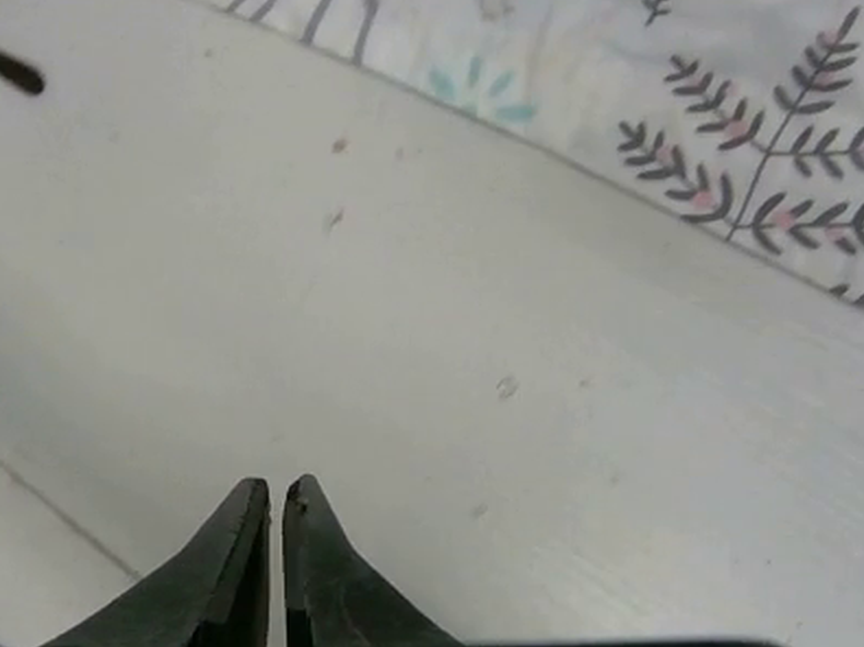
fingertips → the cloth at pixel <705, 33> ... 207 millimeters
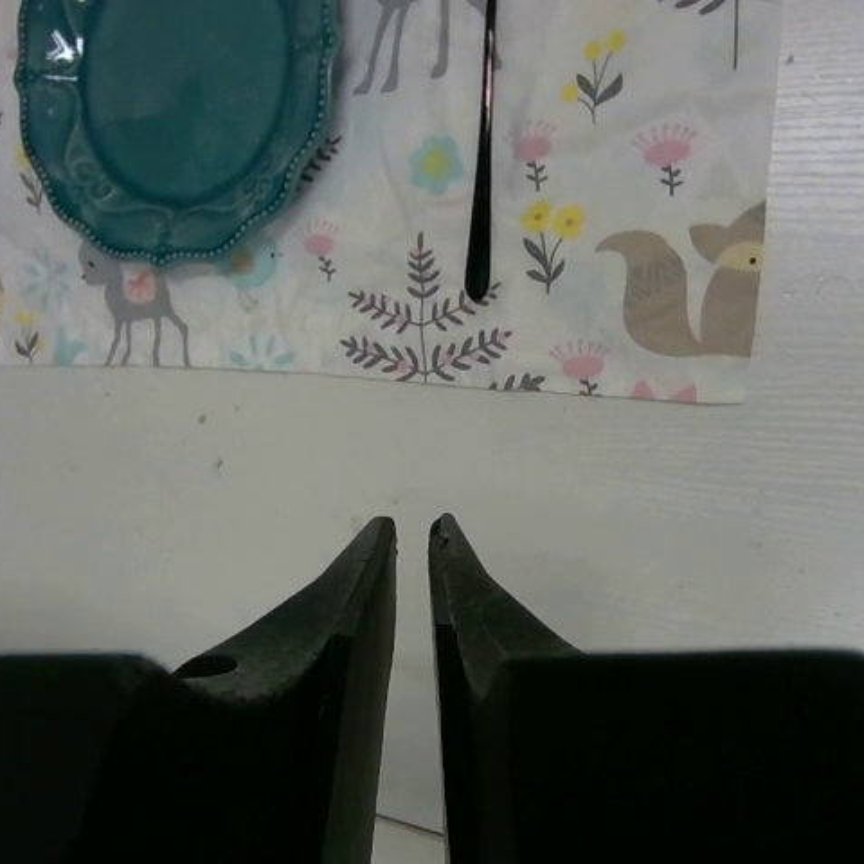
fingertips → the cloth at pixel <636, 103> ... 227 millimeters
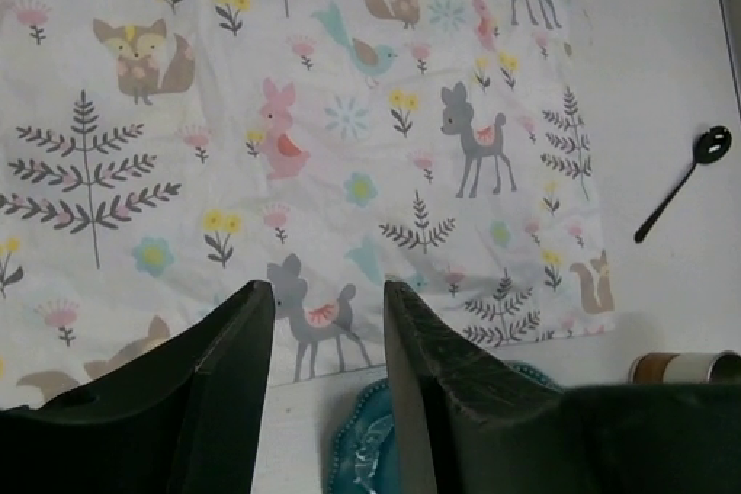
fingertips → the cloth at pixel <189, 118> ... 294 millimeters
